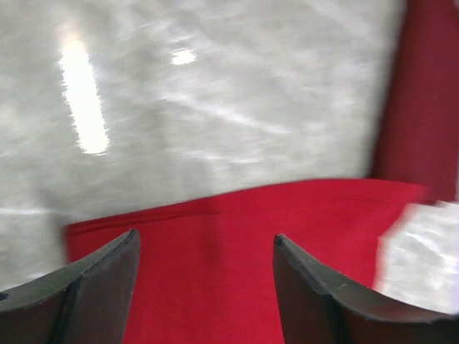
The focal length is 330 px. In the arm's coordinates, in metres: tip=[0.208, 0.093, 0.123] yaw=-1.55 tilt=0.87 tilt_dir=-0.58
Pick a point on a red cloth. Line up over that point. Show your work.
Red cloth: at (204, 339)
Going straight down, the gripper lands at: (125, 199)
Error right in the picture ≈ 0.065 m
Error up in the picture ≈ -0.138 m
Picture right, in the arm's axes = (cos(yaw), sin(yaw)) = (cos(-1.55), sin(-1.55)) = (0.021, -1.000)
Picture up, in the arm's axes = (-sin(yaw), cos(yaw)) = (1.000, 0.021)
Move = error right × picture right + error up × picture up = 0.065 × (0.021, -1.000) + (-0.138) × (1.000, 0.021) = (-0.137, -0.068) m
Goal = tip + move = (0.208, 0.093) + (-0.137, -0.068) = (0.071, 0.025) m
Distance to move = √((-0.137)² + (-0.068)²) = 0.153 m
Lined up to begin with (within 0.02 m)? 0.153 ≥ 0.02, so no
